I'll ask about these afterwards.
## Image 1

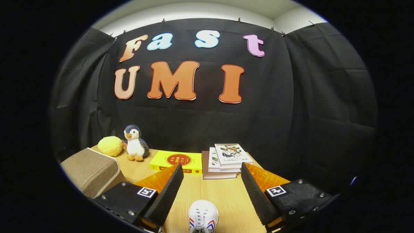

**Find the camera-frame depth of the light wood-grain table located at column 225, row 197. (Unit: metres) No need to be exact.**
0.32 m

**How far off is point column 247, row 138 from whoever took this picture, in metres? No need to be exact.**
0.81 m

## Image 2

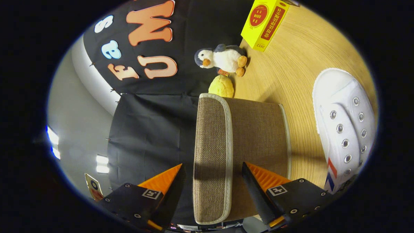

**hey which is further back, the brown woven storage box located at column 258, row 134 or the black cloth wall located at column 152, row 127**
the black cloth wall

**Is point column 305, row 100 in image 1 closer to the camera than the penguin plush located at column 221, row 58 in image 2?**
no

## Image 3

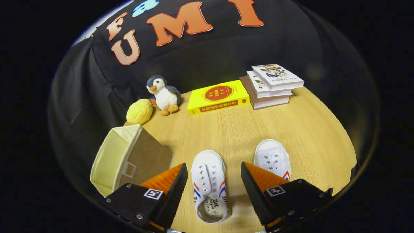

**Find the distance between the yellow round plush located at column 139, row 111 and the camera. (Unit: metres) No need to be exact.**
0.52 m

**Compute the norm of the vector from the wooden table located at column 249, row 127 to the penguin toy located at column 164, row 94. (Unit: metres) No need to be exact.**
0.42 m

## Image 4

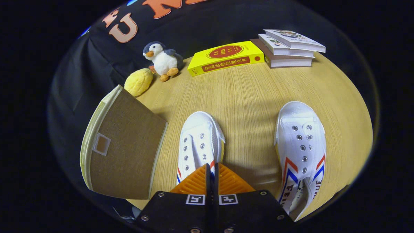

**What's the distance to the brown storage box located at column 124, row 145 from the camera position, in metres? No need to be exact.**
0.17 m

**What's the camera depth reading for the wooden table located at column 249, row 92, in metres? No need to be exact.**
0.26 m

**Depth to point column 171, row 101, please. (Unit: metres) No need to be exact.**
0.36 m

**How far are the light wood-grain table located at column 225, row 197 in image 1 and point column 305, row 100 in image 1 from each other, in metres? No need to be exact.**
0.87 m

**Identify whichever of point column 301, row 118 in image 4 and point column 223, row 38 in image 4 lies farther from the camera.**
point column 223, row 38 in image 4

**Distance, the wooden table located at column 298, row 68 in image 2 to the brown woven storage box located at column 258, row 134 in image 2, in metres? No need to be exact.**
0.17 m

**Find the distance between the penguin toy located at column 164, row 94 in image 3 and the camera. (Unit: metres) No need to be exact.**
0.52 m

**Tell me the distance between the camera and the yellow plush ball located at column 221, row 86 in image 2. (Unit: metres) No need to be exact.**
0.49 m

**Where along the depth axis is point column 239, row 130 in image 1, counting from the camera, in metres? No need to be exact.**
0.81 m

